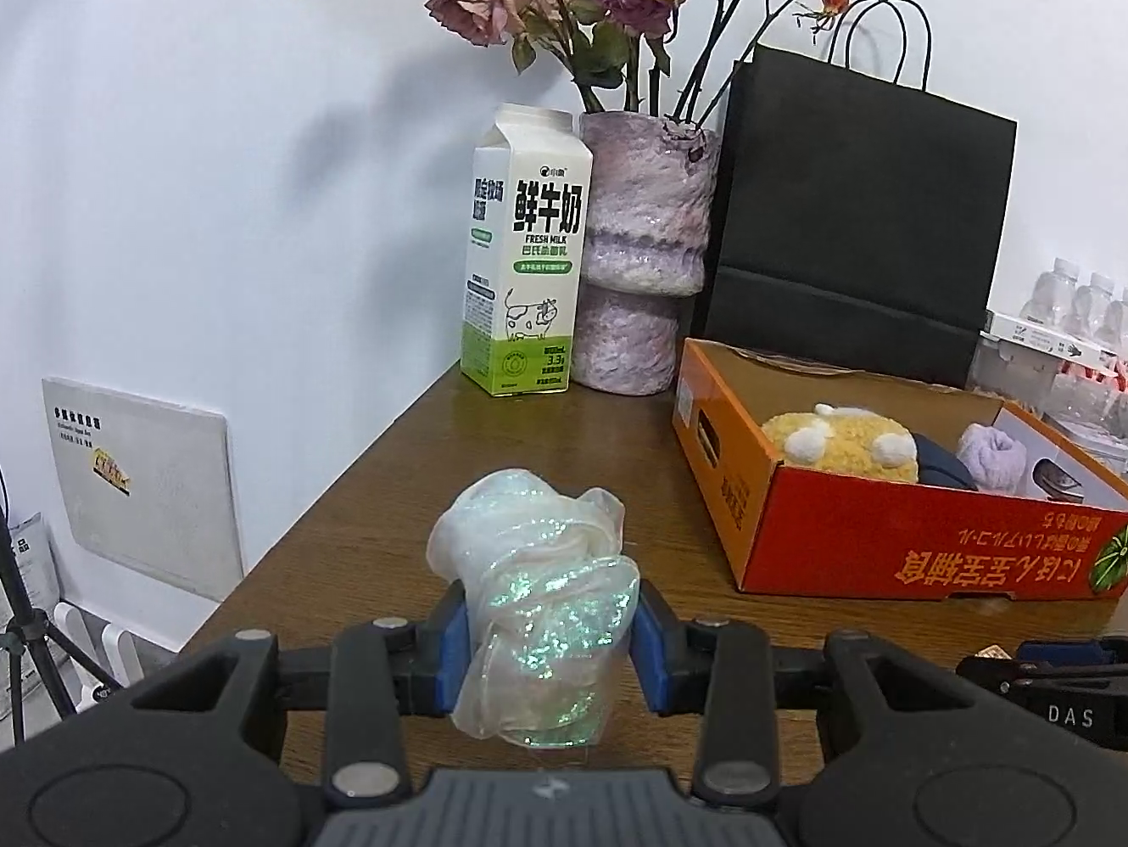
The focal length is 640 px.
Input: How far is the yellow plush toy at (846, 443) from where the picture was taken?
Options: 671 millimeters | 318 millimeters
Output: 318 millimeters
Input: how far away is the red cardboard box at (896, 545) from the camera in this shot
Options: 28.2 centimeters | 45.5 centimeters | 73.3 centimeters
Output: 28.2 centimeters
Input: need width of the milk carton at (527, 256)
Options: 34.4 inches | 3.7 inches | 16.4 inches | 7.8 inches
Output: 3.7 inches
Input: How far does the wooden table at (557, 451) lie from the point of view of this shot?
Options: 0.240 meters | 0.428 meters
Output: 0.428 meters
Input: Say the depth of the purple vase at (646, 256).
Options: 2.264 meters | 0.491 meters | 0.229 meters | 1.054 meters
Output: 0.491 meters
